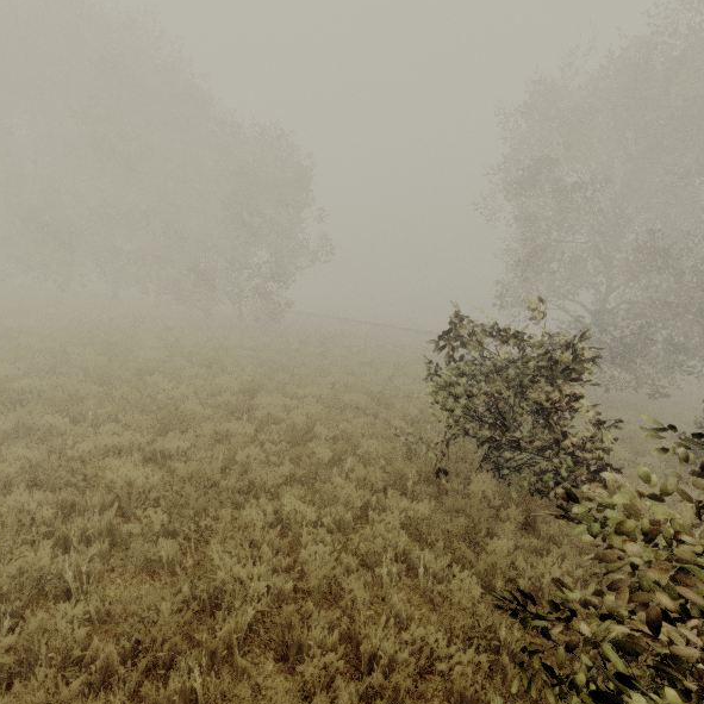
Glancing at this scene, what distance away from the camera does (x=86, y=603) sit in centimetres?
354

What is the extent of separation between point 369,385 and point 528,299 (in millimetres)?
7359

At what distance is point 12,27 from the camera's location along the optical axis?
65.1 feet

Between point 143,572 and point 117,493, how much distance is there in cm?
136

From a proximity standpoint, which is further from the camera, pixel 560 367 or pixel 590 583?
pixel 560 367

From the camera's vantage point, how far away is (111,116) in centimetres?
2001

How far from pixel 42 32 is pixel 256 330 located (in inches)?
750

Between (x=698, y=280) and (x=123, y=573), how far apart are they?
20939 millimetres

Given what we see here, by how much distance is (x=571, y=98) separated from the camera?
21018 millimetres

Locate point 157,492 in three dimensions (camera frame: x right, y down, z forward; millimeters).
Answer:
(-2780, 2017, 5417)

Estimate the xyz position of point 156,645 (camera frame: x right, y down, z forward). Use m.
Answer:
(-1.58, 2.37, 3.04)

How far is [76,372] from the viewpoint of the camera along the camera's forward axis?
10.1 m

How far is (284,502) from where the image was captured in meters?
5.31

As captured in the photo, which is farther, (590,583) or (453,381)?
(453,381)

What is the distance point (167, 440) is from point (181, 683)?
14.9 ft

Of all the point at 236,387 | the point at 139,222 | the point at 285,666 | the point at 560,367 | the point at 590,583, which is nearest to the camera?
the point at 590,583

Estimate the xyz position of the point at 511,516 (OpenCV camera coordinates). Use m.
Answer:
(2.59, 2.68, 6.16)

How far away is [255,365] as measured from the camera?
1399 centimetres

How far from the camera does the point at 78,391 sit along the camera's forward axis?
8.35m

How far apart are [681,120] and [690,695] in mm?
19791

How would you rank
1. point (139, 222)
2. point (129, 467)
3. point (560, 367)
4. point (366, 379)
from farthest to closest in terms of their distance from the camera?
point (139, 222), point (366, 379), point (560, 367), point (129, 467)

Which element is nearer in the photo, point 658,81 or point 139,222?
point 658,81
